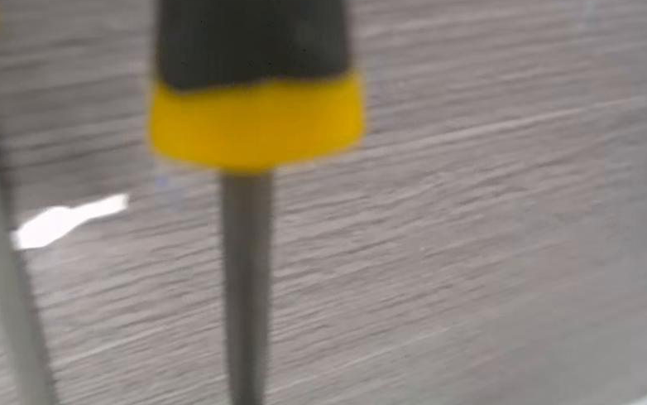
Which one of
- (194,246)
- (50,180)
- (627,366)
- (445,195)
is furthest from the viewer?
(627,366)

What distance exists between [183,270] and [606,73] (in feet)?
0.400

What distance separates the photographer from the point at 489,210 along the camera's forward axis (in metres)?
0.166

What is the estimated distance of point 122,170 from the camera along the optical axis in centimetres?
11.0

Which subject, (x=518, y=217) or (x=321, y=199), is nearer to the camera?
(x=321, y=199)

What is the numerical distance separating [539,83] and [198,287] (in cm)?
9.9

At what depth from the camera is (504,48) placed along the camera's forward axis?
141mm

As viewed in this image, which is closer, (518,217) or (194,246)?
(194,246)

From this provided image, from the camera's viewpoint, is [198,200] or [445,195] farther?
[445,195]

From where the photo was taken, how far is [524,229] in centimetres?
17.8

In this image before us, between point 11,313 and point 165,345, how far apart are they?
0.038 meters

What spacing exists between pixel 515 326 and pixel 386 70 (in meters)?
0.112

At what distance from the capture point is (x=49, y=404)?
12.7cm

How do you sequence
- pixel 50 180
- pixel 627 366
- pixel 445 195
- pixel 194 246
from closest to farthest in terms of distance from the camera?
pixel 50 180
pixel 194 246
pixel 445 195
pixel 627 366

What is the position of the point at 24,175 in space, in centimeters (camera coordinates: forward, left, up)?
(10.2, 5.8, 0.5)

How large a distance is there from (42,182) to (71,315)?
0.032 metres

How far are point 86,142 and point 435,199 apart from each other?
0.300 feet

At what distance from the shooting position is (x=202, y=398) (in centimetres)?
15.0

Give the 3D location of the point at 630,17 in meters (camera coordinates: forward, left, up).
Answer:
(0.155, -0.077, 0.043)

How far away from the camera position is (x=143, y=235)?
0.391 feet

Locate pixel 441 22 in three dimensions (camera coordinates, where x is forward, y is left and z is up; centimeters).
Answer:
(12.9, -2.5, 3.7)

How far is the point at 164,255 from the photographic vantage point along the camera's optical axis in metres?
0.124

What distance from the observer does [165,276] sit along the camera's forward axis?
127 mm
